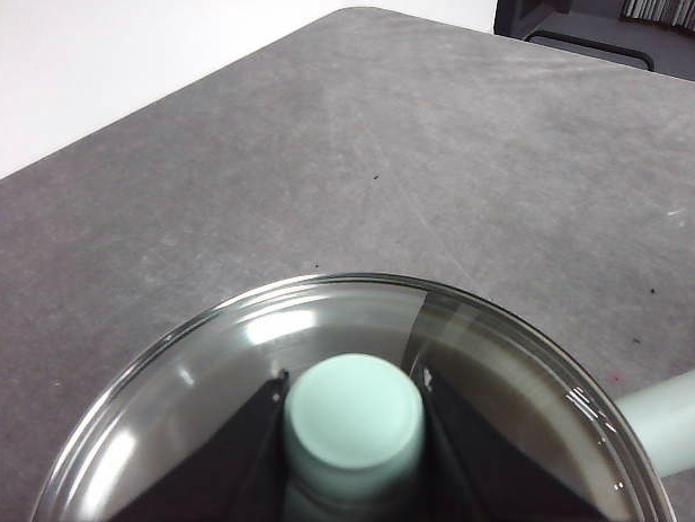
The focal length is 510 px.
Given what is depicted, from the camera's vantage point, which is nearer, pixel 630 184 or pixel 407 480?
pixel 407 480

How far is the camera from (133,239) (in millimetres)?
419

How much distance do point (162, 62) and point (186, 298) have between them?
1.084ft

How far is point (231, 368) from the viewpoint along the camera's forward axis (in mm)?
168

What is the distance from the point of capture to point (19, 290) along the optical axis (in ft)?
1.248

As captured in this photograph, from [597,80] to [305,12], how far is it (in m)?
0.401

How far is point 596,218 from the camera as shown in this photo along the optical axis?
1.408ft

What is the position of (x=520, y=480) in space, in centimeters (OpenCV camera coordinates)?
(2.8, 3.6, 8.3)

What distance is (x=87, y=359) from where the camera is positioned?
1.104 feet

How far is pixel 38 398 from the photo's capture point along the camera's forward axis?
0.316 metres

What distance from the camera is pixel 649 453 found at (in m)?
0.168

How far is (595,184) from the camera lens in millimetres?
462

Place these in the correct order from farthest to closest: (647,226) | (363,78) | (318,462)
(363,78) > (647,226) > (318,462)

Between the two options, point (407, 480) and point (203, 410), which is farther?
point (203, 410)

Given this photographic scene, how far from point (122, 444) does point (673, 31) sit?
327.2cm

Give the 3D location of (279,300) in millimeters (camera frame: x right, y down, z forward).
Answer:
(-23, 14, 175)

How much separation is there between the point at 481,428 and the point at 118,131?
21.29 inches

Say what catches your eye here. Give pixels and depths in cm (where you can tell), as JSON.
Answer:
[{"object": "glass lid", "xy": [212, 374]}, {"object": "grey counter", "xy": [380, 159], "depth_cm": 49.7}]
